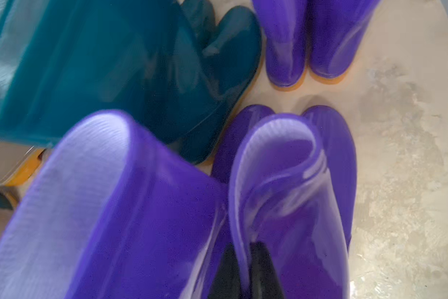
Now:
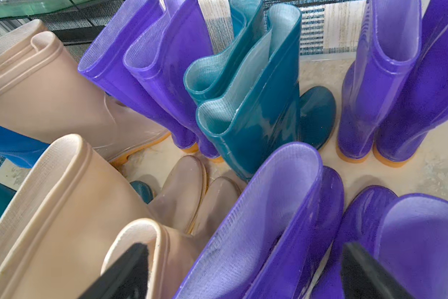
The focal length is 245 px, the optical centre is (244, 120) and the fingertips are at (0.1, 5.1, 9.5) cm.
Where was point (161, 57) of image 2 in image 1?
out of view
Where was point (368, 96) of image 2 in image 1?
[259, 0]
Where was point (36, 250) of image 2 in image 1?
out of view
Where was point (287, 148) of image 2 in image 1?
[78, 130]
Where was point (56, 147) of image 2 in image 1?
out of view
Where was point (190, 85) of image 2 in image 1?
out of view
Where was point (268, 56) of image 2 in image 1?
out of view
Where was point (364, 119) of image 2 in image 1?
[273, 35]
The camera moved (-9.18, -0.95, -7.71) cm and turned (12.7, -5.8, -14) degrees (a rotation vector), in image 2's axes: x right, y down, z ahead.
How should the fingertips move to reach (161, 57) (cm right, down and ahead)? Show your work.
Same point in image 1: out of view, so can't triangulate
Estimated depth: about 28.8 cm
Right of the camera: about -9.8 cm
Down from the camera: about -6.9 cm
Offset = (right, down, depth) - fingertips = (-9.8, -6.9, 28.8) - (0.1, 5.1, 9.5) = (-9.9, -12.0, 19.3) cm
Between the fingers? no
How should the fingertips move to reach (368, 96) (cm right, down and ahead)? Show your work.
Same point in image 1: (259, 0)
Lens distortion: small
Corrected for the turn = (259, 0) rotated by (-12.7, 5.8, 14) degrees = (303, 69)
Parallax in x = 303 - 368 = -65 px
Pixels from centre = 303 - 244 = 59 px
Depth = (focal length * move right - pixels from centre * move ahead) / parallax = (245 * (-9.18) - 59 * (-7.71)) / (-65) = (-2249.1 - (-454.89)) / (-65) = -1794.21 / (-65) = 27.6 cm
Right of the camera: about 13.9 cm
Down from the camera: about -2.5 cm
Offset = (right, down, depth) - fingertips = (13.9, -2.5, 27.6) - (0.1, 5.1, 9.5) = (13.8, -7.6, 18.1) cm
Between the fingers? no
